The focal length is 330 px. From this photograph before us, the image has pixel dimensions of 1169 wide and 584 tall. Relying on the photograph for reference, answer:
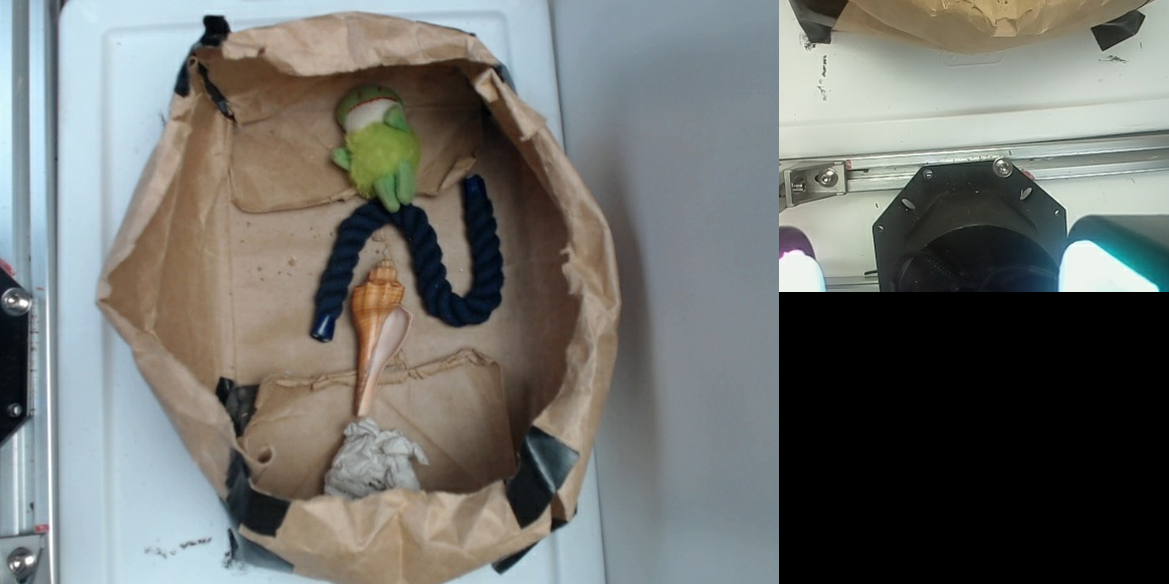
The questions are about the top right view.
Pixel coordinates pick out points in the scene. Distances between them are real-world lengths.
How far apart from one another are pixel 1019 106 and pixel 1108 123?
0.072 m

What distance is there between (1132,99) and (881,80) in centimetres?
20.1

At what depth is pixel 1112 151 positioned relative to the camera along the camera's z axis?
0.275 m

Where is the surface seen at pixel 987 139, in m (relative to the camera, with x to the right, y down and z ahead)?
(0.011, -0.005, 0.260)

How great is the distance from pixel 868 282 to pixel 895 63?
171 millimetres

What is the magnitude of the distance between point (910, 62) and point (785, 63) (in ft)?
0.319

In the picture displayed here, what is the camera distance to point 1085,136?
271 mm

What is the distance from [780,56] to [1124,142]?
27.9cm

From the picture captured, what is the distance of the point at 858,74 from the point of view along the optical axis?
0.245 metres

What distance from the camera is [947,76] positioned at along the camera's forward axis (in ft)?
0.838

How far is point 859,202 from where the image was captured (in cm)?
25.0

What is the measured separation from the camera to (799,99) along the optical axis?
23.9cm

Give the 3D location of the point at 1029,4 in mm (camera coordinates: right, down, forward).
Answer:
(45, -113, 266)

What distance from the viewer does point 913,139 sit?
9.91 inches

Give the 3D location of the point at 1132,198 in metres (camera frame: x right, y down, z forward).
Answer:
(0.127, 0.042, 0.279)

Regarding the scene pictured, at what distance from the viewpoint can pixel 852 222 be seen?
0.249m

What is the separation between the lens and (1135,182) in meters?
0.279

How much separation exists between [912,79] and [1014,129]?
0.088 m
